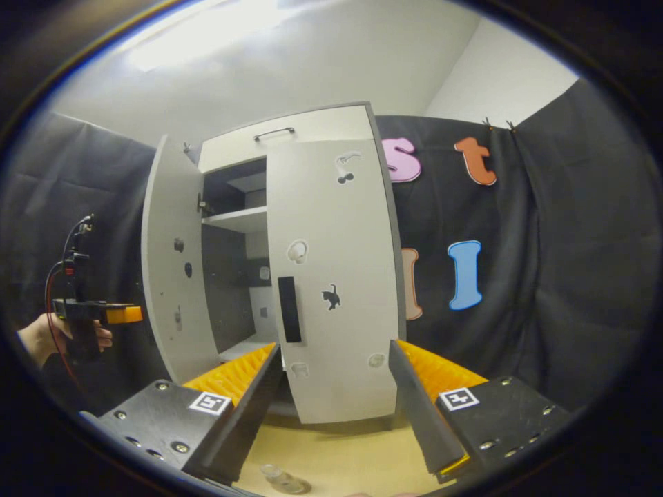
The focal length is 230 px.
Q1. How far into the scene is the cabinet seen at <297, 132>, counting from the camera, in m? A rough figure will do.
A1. approximately 0.51 m

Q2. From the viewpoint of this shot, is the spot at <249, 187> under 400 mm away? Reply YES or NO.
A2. NO

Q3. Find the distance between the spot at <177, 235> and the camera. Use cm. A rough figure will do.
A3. approximately 40 cm

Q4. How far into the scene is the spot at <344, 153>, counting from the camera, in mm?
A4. approximately 471 mm

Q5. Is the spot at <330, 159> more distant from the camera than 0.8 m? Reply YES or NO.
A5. NO

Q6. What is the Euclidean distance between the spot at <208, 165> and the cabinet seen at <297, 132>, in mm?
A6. approximately 279 mm

